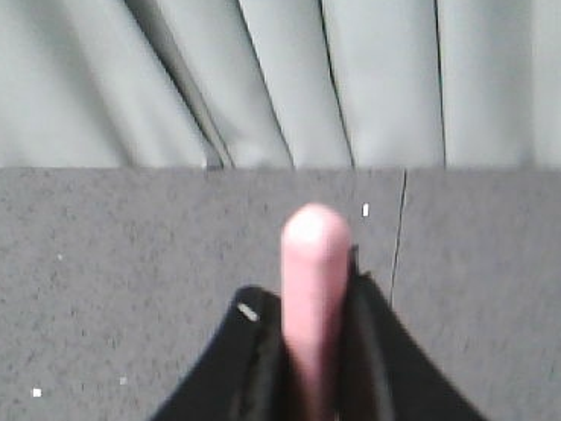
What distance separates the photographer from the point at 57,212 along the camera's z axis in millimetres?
602

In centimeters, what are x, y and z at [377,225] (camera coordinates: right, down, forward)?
(6.9, 1.1, 53.1)

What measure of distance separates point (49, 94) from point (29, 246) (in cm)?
12.0

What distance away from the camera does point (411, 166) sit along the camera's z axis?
22.49 inches

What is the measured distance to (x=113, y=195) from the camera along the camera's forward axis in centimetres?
60.6

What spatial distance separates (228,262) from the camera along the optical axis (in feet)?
1.736

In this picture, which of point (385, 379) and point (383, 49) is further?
point (383, 49)

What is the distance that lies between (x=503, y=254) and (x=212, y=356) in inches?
16.86

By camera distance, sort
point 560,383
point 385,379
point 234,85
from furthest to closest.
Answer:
1. point 234,85
2. point 560,383
3. point 385,379

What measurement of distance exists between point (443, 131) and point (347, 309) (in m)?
0.463

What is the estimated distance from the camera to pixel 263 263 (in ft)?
1.714

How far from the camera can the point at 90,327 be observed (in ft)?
1.655

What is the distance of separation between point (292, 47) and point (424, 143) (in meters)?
0.124

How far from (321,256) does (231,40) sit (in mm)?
447

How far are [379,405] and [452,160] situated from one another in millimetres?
498

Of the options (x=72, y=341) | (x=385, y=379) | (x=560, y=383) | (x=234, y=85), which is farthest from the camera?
(x=234, y=85)

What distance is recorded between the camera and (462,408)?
80mm

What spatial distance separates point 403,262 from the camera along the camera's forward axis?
19.75 inches

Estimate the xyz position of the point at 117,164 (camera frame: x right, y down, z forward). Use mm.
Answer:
(-137, -39, 635)

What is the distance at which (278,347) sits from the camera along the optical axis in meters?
0.100

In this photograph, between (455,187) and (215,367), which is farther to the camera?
(455,187)

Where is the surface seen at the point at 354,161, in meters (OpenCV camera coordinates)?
(0.058, -0.038, 0.582)

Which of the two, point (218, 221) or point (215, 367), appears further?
point (218, 221)
